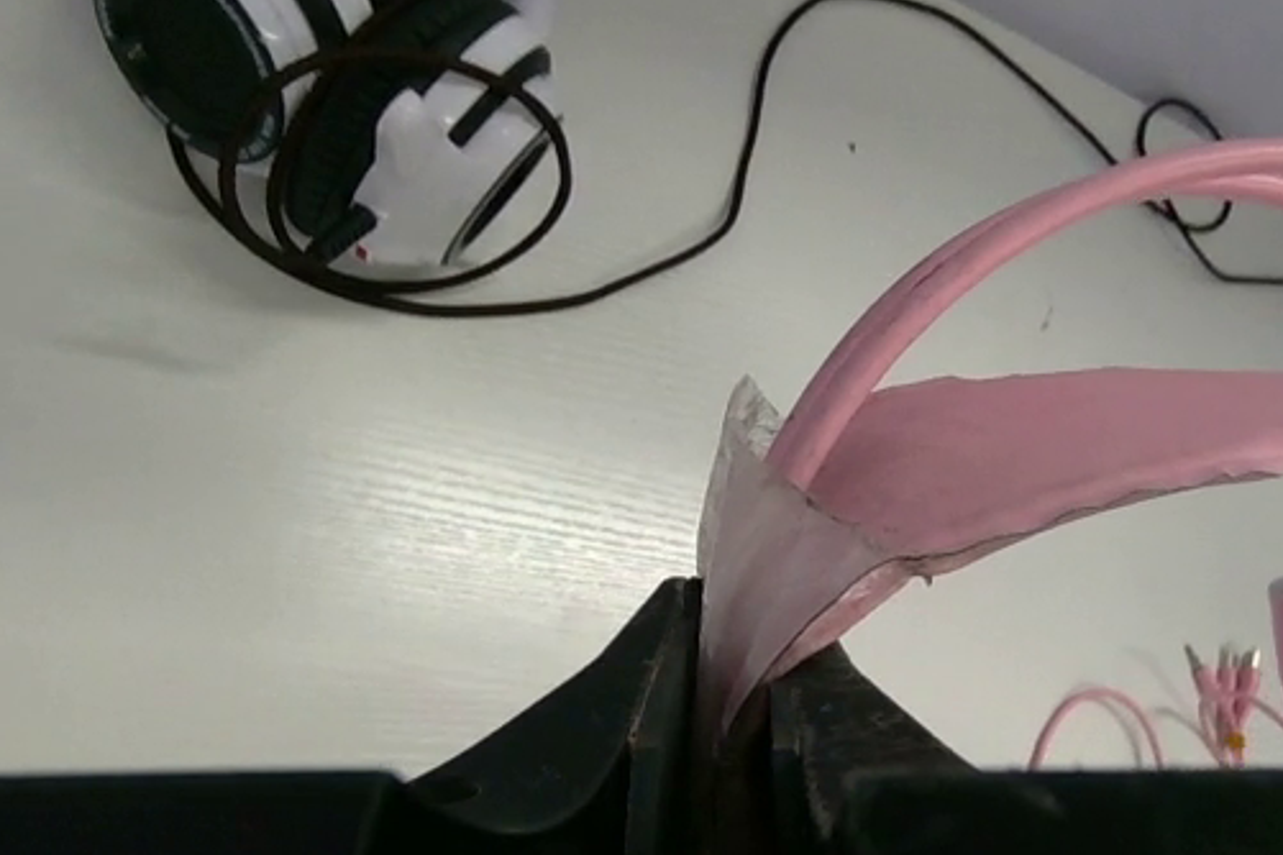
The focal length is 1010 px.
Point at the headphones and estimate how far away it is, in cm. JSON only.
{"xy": [275, 19], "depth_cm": 27.8}
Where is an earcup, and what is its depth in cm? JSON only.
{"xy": [464, 8], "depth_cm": 30.1}
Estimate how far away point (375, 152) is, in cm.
29.1
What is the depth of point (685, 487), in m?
0.416
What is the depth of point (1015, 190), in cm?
57.4
